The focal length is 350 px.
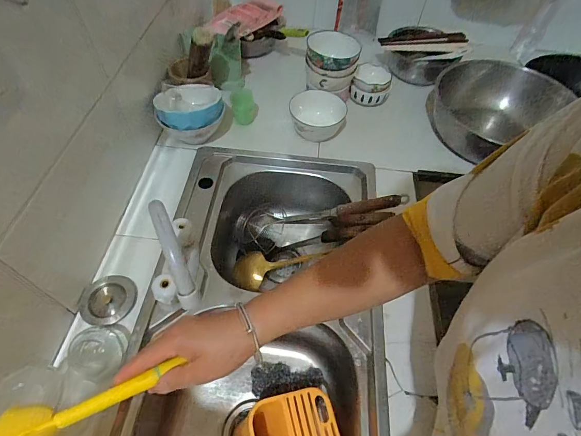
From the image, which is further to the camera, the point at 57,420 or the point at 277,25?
the point at 277,25

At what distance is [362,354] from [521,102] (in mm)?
735

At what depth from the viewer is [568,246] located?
0.23 m

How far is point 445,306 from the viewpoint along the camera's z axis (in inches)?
22.47

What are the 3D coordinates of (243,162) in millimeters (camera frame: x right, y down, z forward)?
(-106, -124, 780)

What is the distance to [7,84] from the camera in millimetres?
575

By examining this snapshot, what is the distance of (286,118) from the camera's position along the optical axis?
2.871 feet

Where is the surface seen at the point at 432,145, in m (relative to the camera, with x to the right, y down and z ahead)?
(0.443, -0.226, 1.075)

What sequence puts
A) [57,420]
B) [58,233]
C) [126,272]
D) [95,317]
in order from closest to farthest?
[57,420] → [95,317] → [126,272] → [58,233]

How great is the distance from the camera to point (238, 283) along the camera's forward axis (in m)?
0.76

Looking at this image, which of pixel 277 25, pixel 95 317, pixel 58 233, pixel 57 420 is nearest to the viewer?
pixel 57 420

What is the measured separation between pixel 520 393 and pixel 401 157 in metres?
0.92

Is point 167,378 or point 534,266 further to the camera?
point 167,378

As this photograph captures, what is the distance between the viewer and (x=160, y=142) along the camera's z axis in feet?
2.51

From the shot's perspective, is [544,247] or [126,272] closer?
[544,247]

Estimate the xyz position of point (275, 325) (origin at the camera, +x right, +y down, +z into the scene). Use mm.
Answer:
(-15, 110, 359)

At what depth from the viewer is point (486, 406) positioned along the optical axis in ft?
0.85

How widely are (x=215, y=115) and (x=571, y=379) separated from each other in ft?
2.19

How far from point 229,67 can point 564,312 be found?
34.98 inches

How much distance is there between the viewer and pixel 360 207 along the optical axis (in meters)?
0.68

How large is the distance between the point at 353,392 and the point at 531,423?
483mm

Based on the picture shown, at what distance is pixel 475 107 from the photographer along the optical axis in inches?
33.98

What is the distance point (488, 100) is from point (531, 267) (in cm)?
75.8
